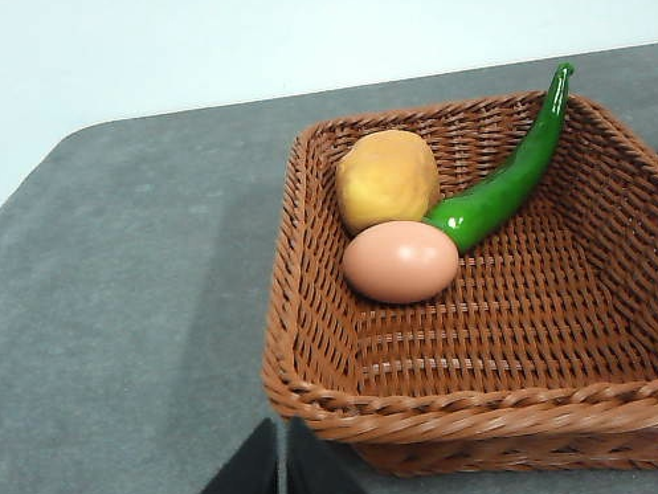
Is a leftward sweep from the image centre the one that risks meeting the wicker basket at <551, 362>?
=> No.
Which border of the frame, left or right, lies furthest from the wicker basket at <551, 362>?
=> Left.
